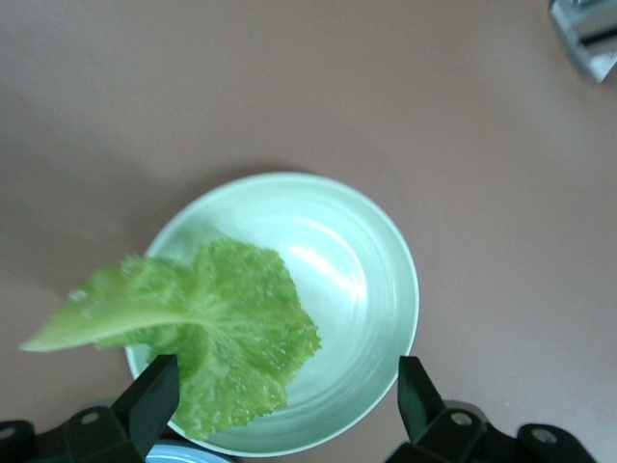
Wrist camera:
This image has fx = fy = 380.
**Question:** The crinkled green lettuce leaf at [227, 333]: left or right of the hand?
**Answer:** left

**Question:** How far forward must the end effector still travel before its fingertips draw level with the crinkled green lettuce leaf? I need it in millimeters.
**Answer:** around 77 millimetres

